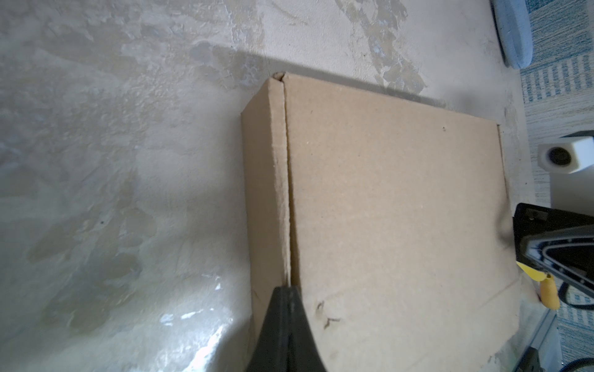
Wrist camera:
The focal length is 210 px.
How far is the plain brown cardboard box at column 380, row 217 from where the picture was taken?
Answer: 127 mm.
Relative to my gripper, is the plain brown cardboard box at column 380, row 217 on the left or the right?
Answer: Right.
vertical offset of the plain brown cardboard box at column 380, row 217 from the tool axis in the tool frame?
Answer: Up by 11 mm.
